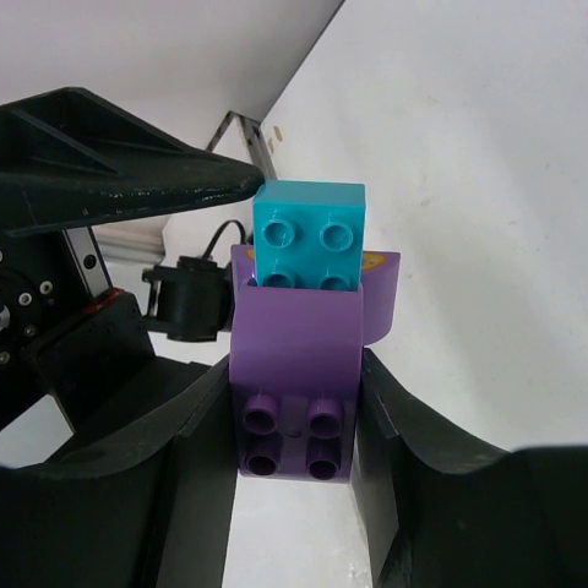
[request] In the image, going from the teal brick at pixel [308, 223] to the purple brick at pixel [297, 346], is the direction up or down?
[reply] Down
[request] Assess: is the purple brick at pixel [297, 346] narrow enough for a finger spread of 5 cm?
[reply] Yes
